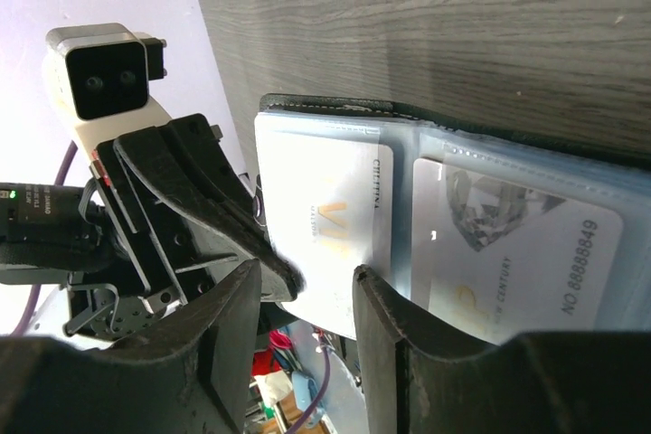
What left-right shift would put the TCP in line with the pale VIP credit card located at (514, 244) in metres? Return JSON. Positive means right.
=> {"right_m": 0.060}
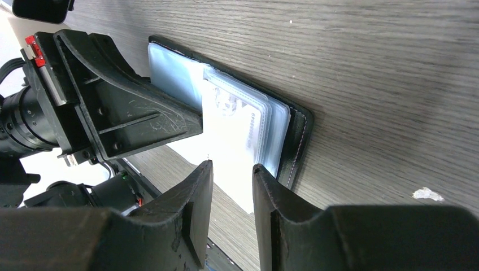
What left-right shift would put the TCP in line with the card holder located at (301, 118) in metres? Return JSON. Count right as positive.
=> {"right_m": 0.037}
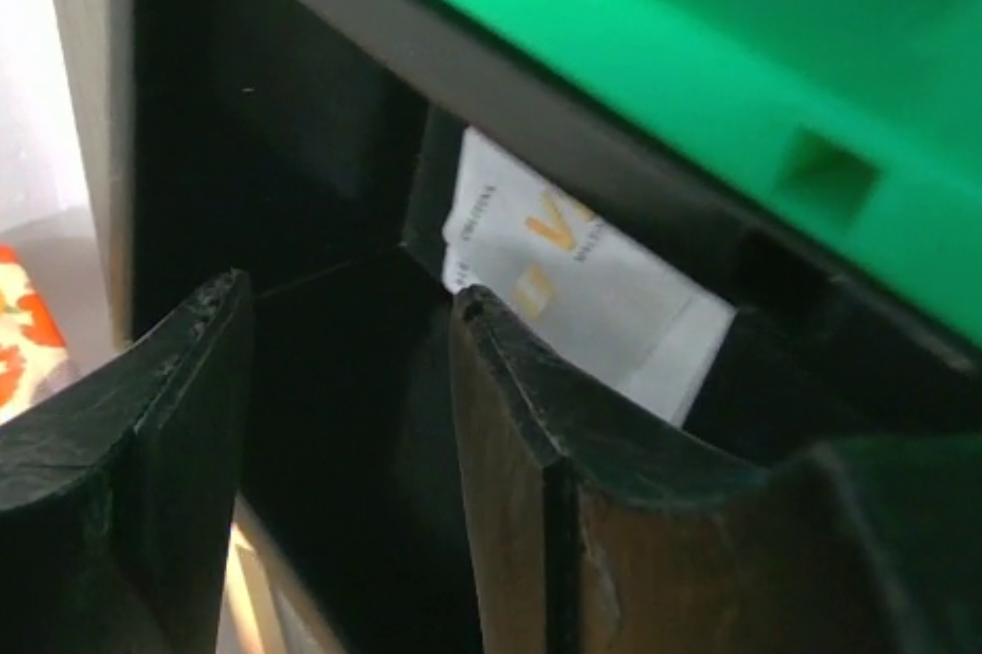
What left-right shift would put the TCP in line with the adjoining green bin located at (974, 87) in metres? Return JSON. Count right as positive.
=> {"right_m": 0.048}
